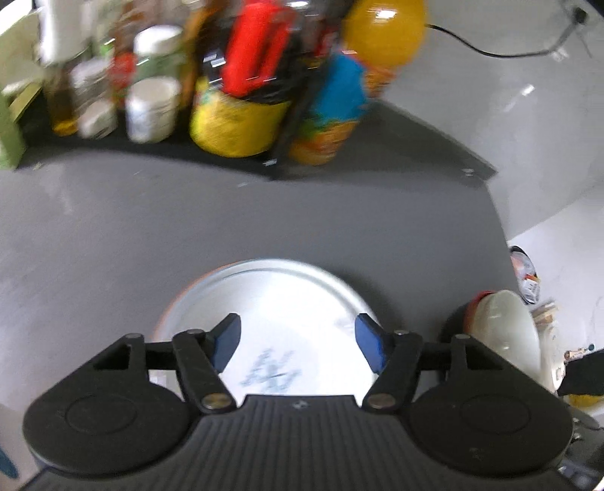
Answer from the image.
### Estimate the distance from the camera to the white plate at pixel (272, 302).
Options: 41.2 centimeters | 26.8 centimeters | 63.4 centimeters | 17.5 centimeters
26.8 centimeters

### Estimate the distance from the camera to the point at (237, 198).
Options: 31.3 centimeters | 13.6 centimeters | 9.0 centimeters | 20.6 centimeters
31.3 centimeters

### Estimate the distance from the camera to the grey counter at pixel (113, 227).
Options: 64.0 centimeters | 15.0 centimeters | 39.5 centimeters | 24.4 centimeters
24.4 centimeters

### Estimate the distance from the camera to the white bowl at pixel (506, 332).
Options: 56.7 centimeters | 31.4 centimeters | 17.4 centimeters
31.4 centimeters

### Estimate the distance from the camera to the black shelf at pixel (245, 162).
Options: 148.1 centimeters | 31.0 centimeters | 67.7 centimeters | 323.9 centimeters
31.0 centimeters

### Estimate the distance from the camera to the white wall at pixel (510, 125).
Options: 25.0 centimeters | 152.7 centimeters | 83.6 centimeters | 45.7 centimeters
45.7 centimeters

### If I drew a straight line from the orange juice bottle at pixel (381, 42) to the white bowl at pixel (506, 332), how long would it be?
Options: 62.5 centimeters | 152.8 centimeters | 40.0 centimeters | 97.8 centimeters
40.0 centimeters

